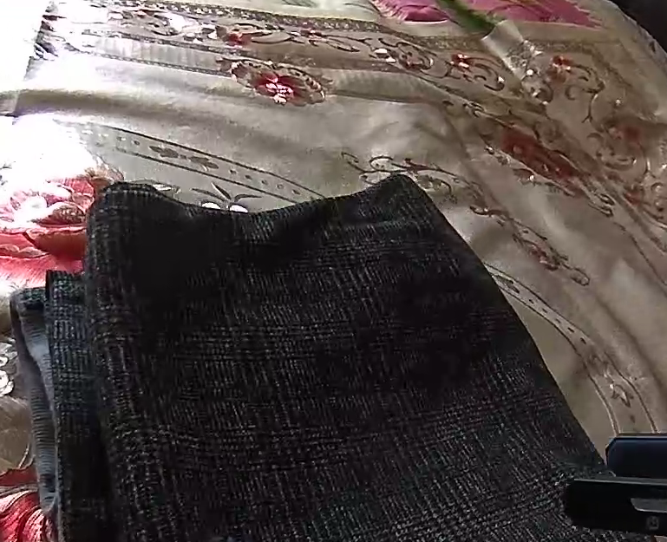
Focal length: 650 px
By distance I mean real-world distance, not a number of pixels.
Prompt: dist pixel (x=339, y=372) to pixel (x=617, y=274)? Roughly is fine.
Response: 14 inches

Prompt: What distance separates pixel (x=30, y=162) from the camera? Roughly is fine.
Response: 13 inches

Prompt: Work out how far the dark grey checked pants located at (x=299, y=370) is from the camera's viewpoint. Roughly is fine. Answer "can't see it" if you can't see it.
Response: 9 inches

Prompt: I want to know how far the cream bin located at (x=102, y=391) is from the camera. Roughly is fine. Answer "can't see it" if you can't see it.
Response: can't see it

